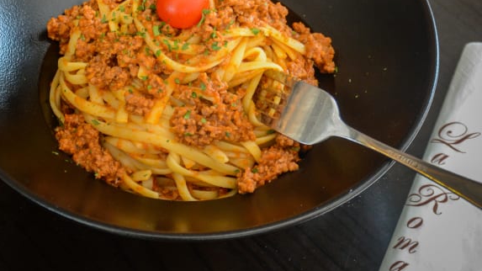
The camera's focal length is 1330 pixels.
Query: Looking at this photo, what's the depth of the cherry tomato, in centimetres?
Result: Roughly 62.9 centimetres.
